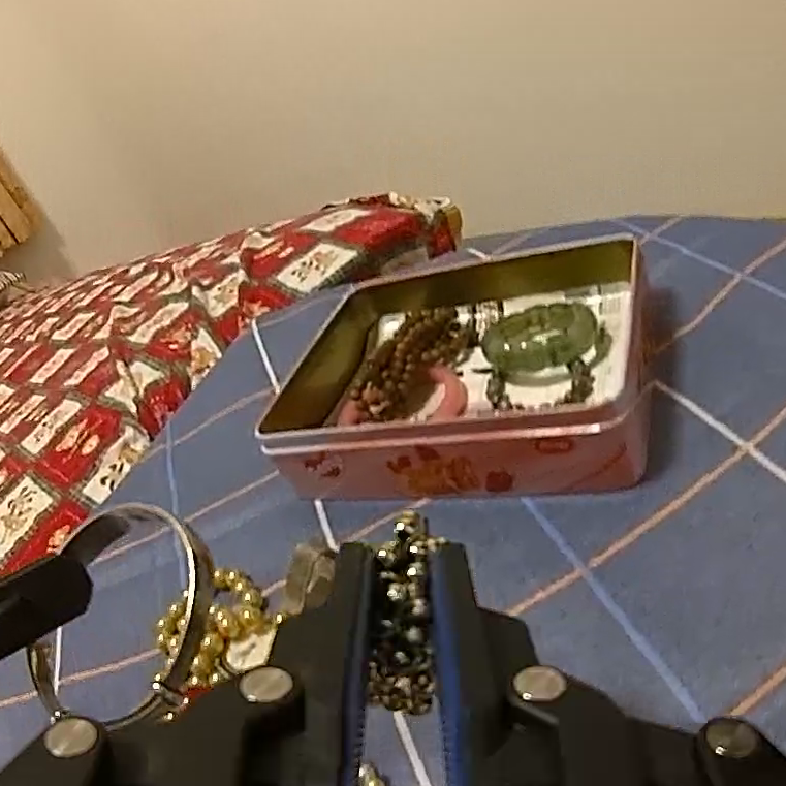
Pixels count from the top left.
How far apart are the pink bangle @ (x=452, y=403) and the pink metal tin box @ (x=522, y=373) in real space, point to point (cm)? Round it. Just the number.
4

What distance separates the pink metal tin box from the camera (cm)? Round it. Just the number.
35

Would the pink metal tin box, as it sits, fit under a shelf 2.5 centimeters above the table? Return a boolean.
False

